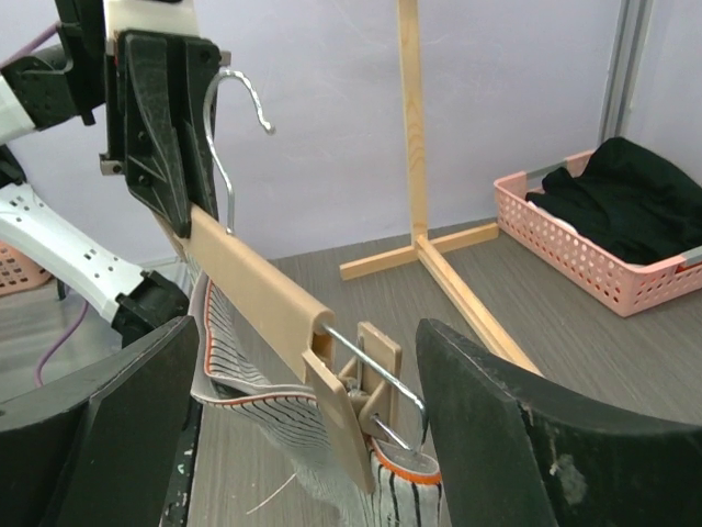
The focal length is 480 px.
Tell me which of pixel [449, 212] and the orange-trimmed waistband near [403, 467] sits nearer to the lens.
orange-trimmed waistband near [403, 467]
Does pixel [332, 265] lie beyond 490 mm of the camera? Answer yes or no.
Yes
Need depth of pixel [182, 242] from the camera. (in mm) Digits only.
290
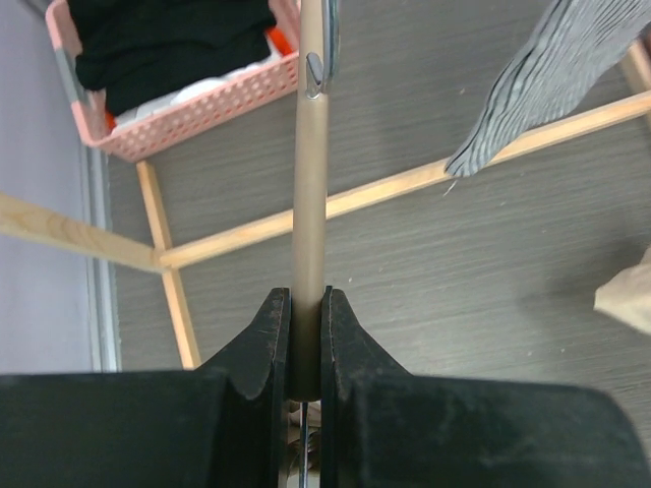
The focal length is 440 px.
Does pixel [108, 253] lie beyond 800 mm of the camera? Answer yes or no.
No
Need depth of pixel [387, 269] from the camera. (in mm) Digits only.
516
